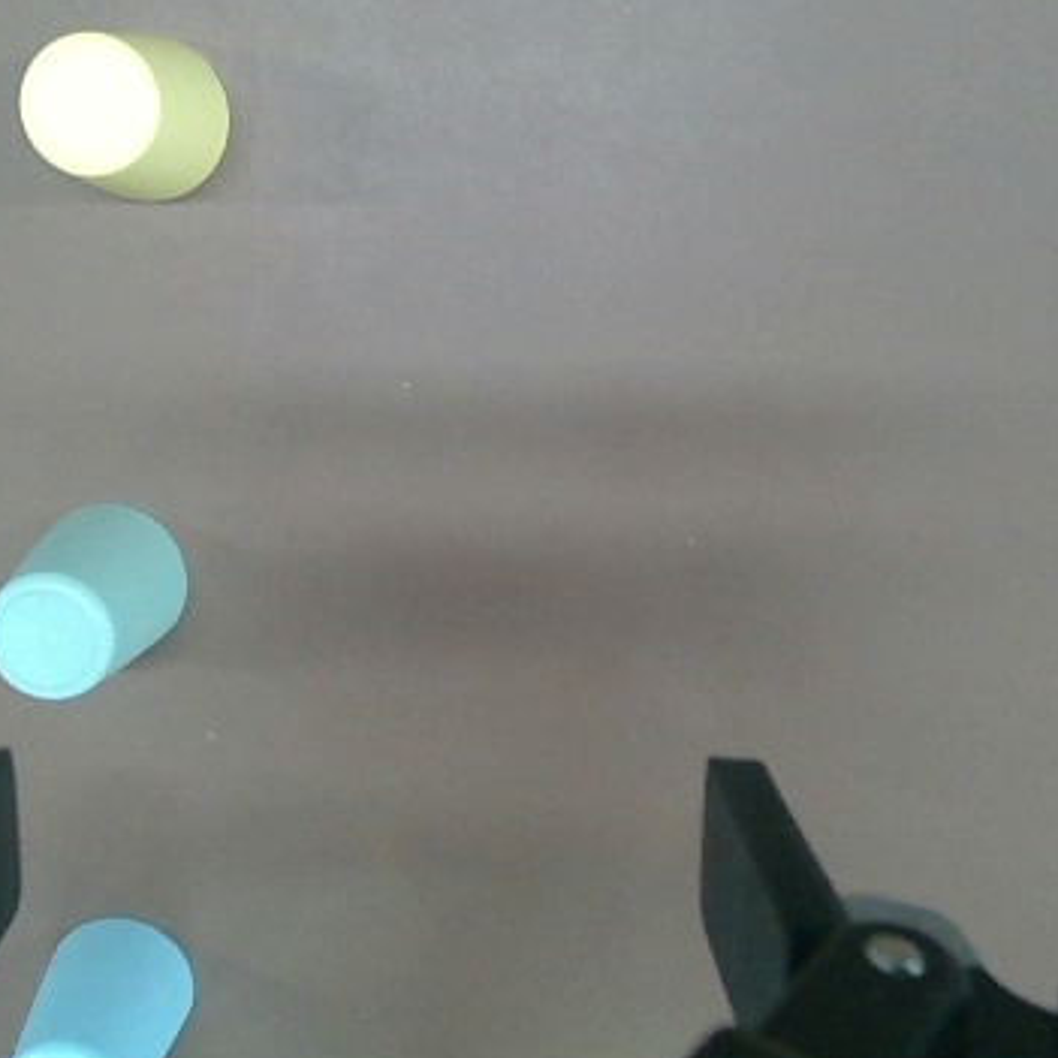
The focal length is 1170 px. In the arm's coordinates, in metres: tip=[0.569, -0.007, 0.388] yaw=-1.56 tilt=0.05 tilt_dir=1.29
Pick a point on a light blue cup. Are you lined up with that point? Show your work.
Light blue cup: at (97, 595)
Where the gripper would land: (461, 403)
Error right in the picture ≈ -0.153 m
Error up in the picture ≈ -0.070 m
Picture right, in the arm's axes = (cos(yaw), sin(yaw)) = (cos(-1.56), sin(-1.56)) = (0.011, -1.000)
Picture up, in the arm's axes = (-sin(yaw), cos(yaw)) = (1.000, 0.011)
Move = error right × picture right + error up × picture up = -0.153 × (0.011, -1.000) + (-0.070) × (1.000, 0.011) = (-0.072, 0.152) m
Goal = tip + move = (0.569, -0.007) + (-0.072, 0.152) = (0.497, 0.145) m
Length of the move = √((-0.072)² + 0.152²) = 0.168 m
Lined up (within 0.02 m)? 0.168 ≥ 0.02, so no
